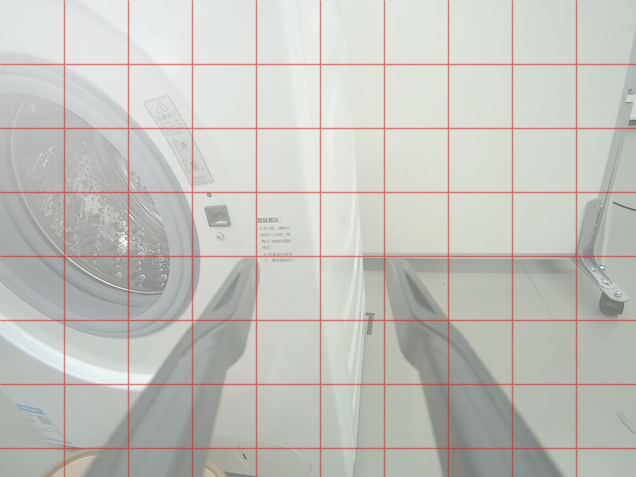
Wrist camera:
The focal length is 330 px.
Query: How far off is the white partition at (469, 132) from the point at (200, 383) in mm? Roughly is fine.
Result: Just about 949 millimetres.
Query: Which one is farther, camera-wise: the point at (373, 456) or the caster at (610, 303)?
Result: I'd go with the caster at (610, 303).
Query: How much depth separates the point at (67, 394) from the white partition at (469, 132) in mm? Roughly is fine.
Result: 387 millimetres, approximately.
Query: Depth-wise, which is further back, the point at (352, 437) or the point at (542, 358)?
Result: Farther: the point at (542, 358)
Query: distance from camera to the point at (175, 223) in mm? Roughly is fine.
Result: Its depth is about 328 millimetres.
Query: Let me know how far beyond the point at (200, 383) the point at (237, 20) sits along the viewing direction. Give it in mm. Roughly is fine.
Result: The point at (237, 20) is 174 millimetres farther back.
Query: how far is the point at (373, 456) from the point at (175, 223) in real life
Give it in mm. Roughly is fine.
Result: roughly 516 millimetres
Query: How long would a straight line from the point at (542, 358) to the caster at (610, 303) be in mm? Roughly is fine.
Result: Roughly 250 millimetres in a straight line.
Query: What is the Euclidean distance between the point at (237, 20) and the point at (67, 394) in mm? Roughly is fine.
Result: Roughly 586 millimetres in a straight line.
